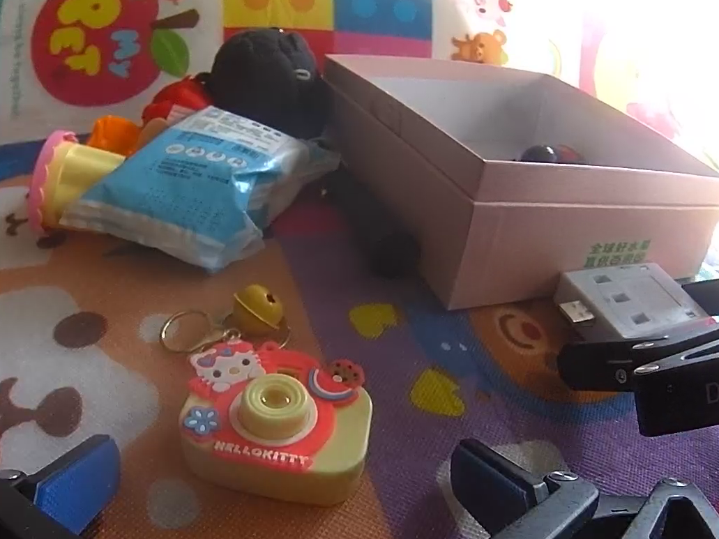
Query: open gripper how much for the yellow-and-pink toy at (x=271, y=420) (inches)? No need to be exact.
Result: around 2 in
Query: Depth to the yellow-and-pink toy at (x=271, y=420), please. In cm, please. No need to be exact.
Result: around 14 cm
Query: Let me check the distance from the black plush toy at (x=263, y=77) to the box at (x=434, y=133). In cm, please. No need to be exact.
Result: around 13 cm
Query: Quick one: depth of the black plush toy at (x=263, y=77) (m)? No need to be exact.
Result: around 0.29 m
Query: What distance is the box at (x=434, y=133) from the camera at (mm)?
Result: around 200 mm
